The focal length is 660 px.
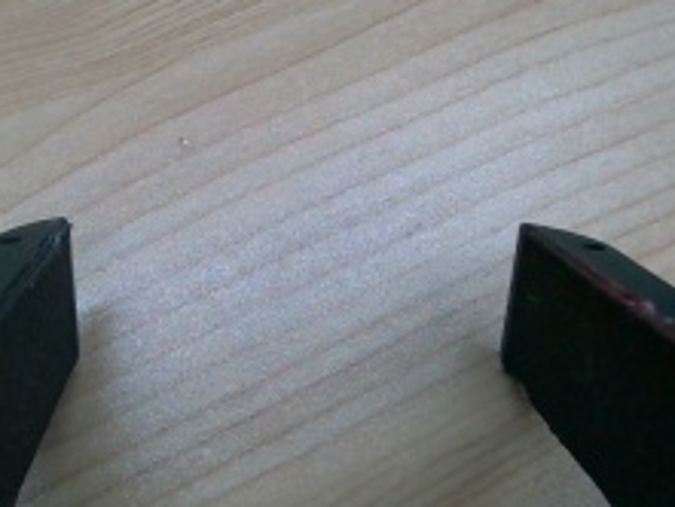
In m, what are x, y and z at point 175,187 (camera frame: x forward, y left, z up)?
(0.118, 0.030, 0.012)

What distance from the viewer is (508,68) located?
143 millimetres

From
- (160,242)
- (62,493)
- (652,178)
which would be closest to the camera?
(62,493)

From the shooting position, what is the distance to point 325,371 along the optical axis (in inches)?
4.22

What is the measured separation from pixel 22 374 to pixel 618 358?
6.5 cm

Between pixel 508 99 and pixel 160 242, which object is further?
pixel 508 99

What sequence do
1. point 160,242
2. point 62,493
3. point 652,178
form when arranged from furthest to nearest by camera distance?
point 652,178 > point 160,242 > point 62,493

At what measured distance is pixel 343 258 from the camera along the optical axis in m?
0.12

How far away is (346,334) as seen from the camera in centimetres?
11.1

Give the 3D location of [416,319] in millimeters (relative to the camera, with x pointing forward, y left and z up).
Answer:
(114, -13, -11)

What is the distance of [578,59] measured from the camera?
0.480 feet

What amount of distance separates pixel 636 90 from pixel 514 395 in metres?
0.07

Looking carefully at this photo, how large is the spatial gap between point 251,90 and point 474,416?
0.07 m

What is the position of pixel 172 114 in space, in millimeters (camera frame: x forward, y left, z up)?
(125, 32, 27)

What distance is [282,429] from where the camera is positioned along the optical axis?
0.10m

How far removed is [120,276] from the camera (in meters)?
0.11

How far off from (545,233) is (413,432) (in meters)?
0.04

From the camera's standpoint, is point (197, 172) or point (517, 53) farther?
point (517, 53)

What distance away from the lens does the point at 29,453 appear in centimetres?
7.1

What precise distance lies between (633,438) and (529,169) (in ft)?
0.22

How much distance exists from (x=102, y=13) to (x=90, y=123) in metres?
0.03

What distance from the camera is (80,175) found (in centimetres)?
11.6

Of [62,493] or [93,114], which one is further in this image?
[93,114]
